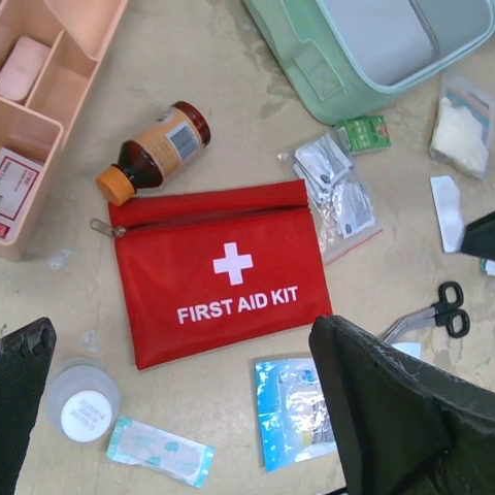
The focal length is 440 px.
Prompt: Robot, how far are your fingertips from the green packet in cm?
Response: approx. 37.4 cm

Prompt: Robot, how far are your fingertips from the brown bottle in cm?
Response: approx. 22.3 cm

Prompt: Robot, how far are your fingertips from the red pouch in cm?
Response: approx. 23.7 cm

